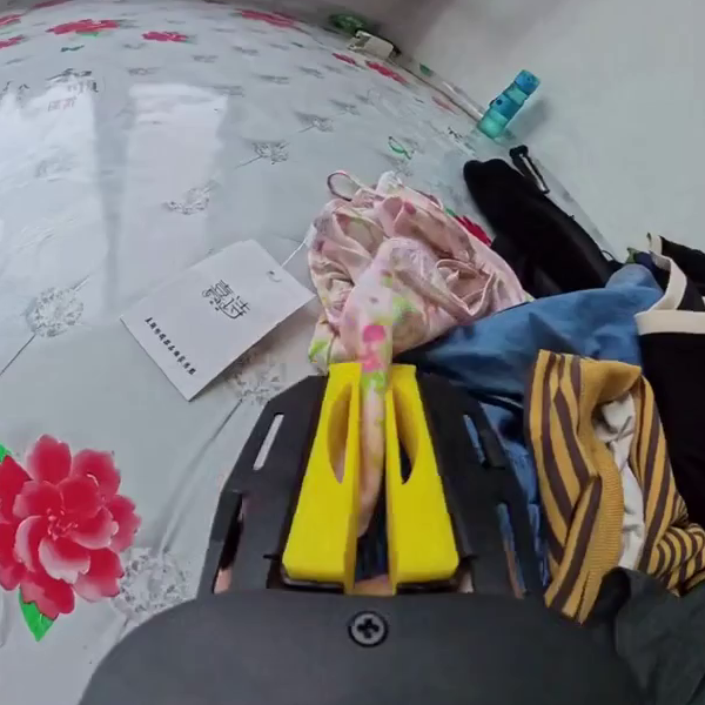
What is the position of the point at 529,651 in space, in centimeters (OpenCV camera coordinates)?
(2.9, 4.8, 3.5)

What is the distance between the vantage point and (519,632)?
38 millimetres

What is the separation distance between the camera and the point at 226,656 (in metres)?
0.036

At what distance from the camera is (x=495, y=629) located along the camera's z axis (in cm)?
3.9

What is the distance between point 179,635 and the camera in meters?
0.038

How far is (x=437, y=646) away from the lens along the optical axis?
0.038 metres

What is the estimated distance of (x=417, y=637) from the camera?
0.040 metres

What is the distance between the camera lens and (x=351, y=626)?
0.138ft

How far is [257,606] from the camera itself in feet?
0.146

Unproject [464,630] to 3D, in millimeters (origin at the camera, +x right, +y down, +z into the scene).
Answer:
(18, 44, 40)

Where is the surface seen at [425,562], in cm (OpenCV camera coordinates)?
(1.5, 4.2, 5.7)

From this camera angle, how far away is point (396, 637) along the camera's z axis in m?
0.040
